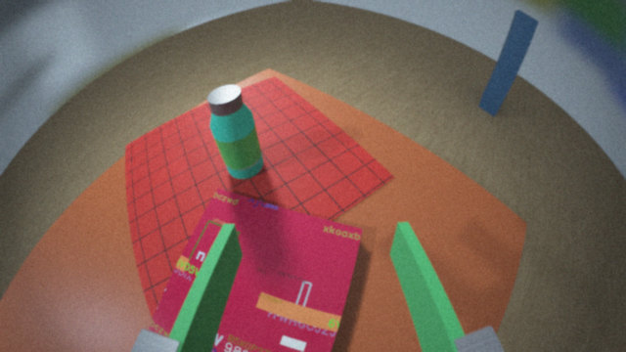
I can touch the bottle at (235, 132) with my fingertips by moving 2.7 in to the left, 1.3 in up and 3.9 in forward.
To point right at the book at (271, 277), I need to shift 1.3 in to the left and 2.6 in down.
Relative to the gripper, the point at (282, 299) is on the left.
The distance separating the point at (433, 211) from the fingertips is 6.4 in.
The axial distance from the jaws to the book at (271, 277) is 1.2 in.
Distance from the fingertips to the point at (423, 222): 5.8 in.
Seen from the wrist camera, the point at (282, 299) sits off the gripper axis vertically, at 2.9 in down.
